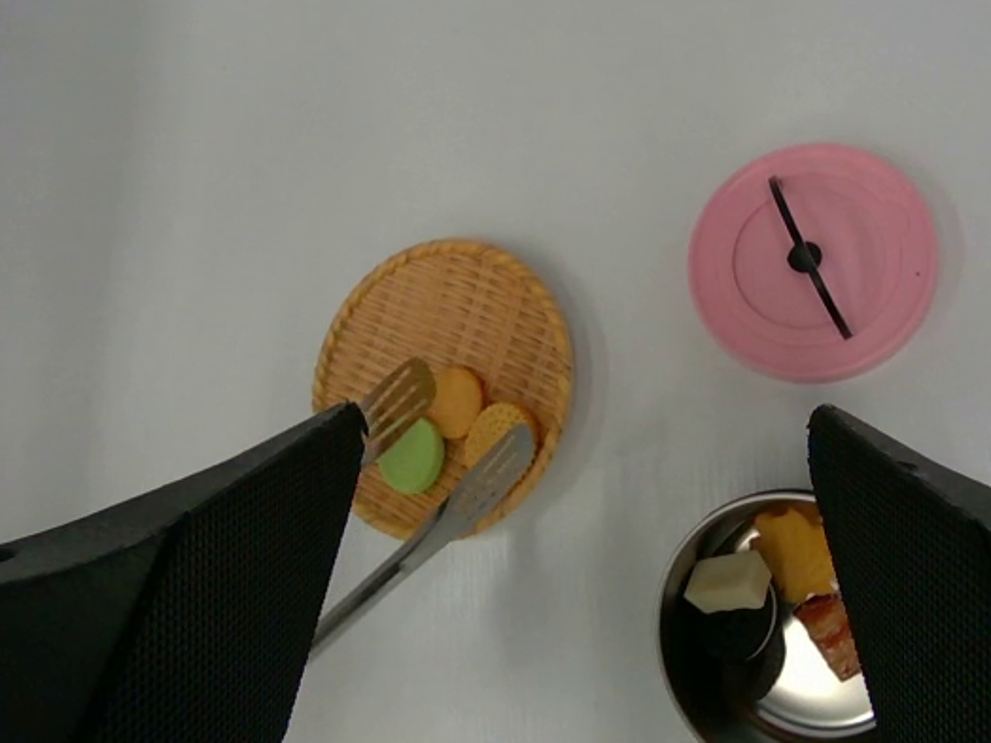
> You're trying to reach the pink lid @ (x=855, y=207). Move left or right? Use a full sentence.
The pink lid @ (x=855, y=207) is positioned to the gripper's right.
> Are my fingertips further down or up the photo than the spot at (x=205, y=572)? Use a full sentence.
In the photo, the fingertips appear further up.
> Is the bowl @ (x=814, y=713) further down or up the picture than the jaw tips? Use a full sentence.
The bowl @ (x=814, y=713) is further down in the picture.
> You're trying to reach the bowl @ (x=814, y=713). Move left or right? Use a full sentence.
The bowl @ (x=814, y=713) is positioned to the gripper's right.
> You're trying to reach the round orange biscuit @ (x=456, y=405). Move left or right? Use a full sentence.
The round orange biscuit @ (x=456, y=405) is positioned to the gripper's left.
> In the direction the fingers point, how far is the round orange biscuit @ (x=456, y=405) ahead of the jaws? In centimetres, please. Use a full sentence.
For the fingertips to be even with the round orange biscuit @ (x=456, y=405), the arm must advance 16 centimetres.
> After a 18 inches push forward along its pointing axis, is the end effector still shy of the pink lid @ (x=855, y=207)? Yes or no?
No
